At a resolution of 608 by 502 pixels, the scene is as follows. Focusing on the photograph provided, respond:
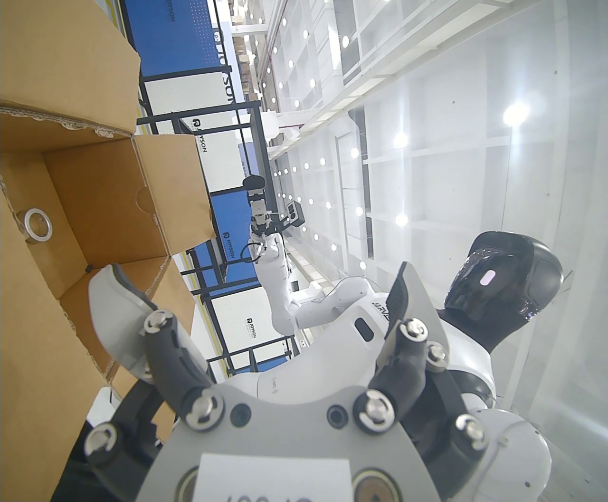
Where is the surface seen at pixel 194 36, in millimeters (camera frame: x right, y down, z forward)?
(-1078, -2455, 2385)

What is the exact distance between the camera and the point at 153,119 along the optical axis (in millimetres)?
885

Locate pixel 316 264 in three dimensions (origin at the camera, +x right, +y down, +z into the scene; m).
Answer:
(0.796, 0.285, 6.998)

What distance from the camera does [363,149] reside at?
478.7 cm

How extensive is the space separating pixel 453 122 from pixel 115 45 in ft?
12.447

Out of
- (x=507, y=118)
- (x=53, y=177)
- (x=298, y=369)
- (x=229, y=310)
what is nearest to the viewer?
(x=53, y=177)

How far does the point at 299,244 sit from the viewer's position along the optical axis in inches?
298.46

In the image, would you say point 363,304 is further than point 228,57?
No

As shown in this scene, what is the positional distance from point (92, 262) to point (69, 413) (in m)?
0.375

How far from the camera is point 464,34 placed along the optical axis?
2243 mm

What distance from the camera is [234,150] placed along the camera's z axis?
292.1 cm

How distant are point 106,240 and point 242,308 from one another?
3.323 m

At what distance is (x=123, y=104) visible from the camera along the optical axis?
12.04 inches

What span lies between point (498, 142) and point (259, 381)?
11.350ft

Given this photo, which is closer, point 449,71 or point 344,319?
point 344,319

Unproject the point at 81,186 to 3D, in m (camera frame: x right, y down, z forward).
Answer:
(-0.362, -0.120, 0.374)

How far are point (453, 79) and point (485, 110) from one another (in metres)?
0.617

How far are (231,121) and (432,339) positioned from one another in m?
3.183

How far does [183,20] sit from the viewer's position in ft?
7.546

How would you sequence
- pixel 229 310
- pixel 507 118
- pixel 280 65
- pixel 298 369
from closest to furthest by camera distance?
pixel 298 369 < pixel 507 118 < pixel 229 310 < pixel 280 65

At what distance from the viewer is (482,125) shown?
2.521 metres

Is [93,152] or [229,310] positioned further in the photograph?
[229,310]

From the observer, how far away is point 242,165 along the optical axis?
9.851ft
